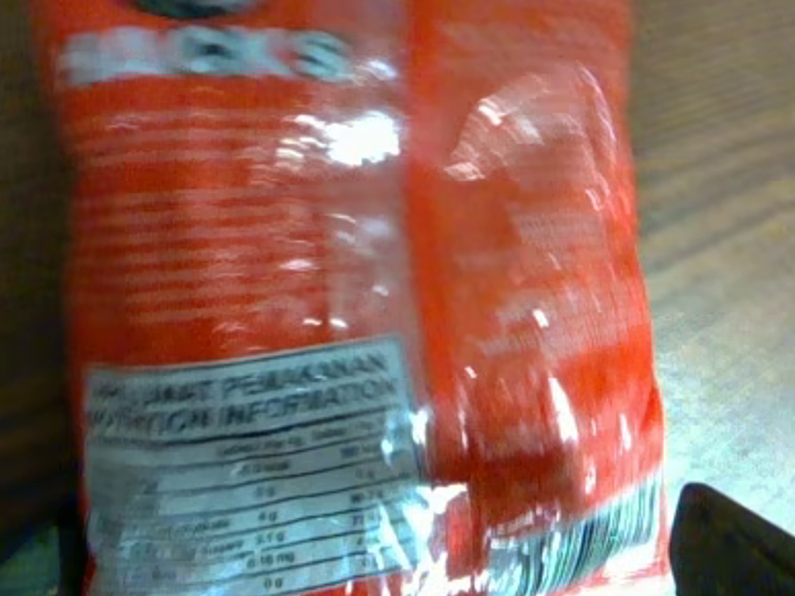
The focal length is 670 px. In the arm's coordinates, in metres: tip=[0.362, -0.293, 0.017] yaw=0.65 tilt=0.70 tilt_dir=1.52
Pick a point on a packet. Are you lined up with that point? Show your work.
Packet: pixel (346, 227)
Where the gripper would land if lowered straight down: (383, 525)
Error right in the picture ≈ -0.010 m
Error up in the picture ≈ 0.041 m
Picture right, in the arm's axes = (cos(yaw), sin(yaw)) = (cos(0.65), sin(0.65)) = (0.796, 0.605)
Picture up, in the arm's axes = (-sin(yaw), cos(yaw)) = (-0.605, 0.796)
Move = error right × picture right + error up × picture up = -0.010 × (0.796, 0.605) + 0.041 × (-0.605, 0.796) = (-0.033, 0.027) m
Goal = tip + move = (0.362, -0.293) + (-0.033, 0.027) = (0.329, -0.266) m
Distance to move = √((-0.033)² + 0.027²) = 0.043 m
Lined up (within 0.02 m)? 0.043 ≥ 0.02, so no
